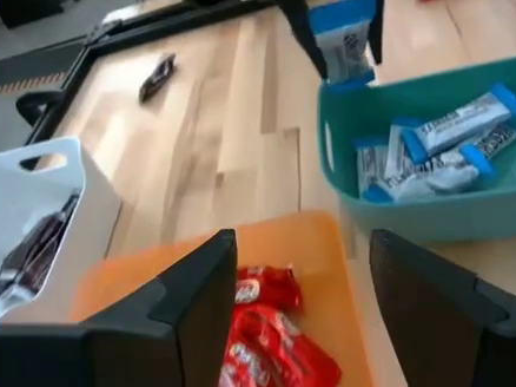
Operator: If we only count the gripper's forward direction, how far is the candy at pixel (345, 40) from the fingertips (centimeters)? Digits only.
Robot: 11.8
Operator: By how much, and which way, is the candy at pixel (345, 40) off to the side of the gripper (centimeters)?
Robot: right: 3.0
